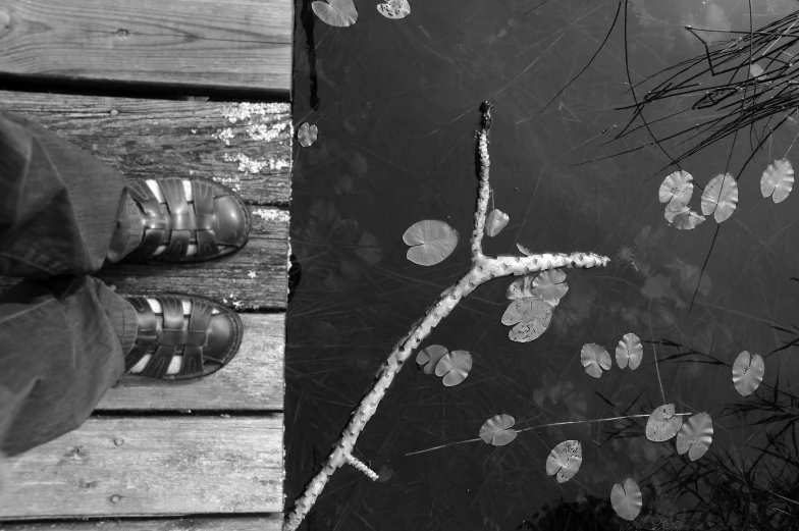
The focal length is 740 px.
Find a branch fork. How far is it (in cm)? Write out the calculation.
Location: (430, 321)
Endpoints: (283, 529), (491, 107)
Apparent span = √((491 − 283)² + (529 − 107)²) = 470 px
Physical span ≈ 77.9 cm
Distance = focal length × physical span ÷ apparent span = 740 × 77.9 ÷ 470 = 122.7 cm
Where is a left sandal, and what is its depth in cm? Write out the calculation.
Location: (182, 336)
Endpoints: (136, 337), (243, 333)
Apparent span = √((243 − 136)² + (337 − 333)²) = 107 px
Physical span ≈ 13.8 cm
Distance = focal length × physical span ÷ apparent span = 740 × 13.8 ÷ 107 = 95.4 cm
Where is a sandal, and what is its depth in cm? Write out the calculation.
Location: (188, 219)
Endpoints: (142, 214), (250, 225)
Apparent span = √((250 − 142)² + (225 − 214)²) = 109 px
Physical span ≈ 14.0 cm
Distance = focal length × physical span ÷ apparent span = 740 × 14.0 ÷ 109 = 95.0 cm
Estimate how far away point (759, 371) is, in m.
1.356
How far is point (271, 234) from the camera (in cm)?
100.1
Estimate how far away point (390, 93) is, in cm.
124.3
